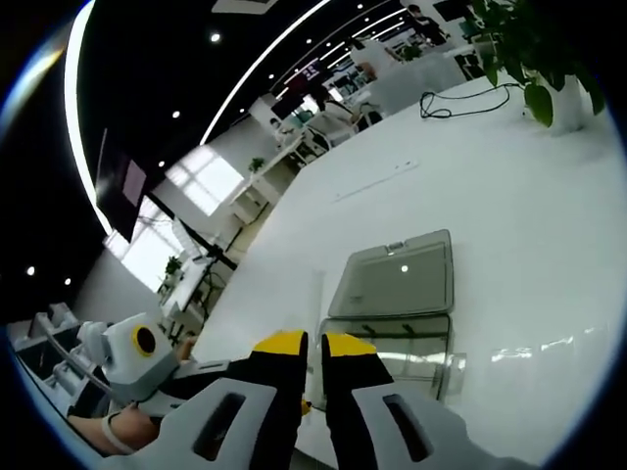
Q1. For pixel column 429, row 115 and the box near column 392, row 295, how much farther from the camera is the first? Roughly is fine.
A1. 30cm

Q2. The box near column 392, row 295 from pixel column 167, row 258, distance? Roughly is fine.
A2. 485cm

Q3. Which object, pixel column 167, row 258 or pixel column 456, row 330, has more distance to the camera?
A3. Pixel column 167, row 258

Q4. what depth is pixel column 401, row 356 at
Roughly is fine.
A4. 19cm

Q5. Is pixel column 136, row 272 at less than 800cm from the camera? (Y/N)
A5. Y

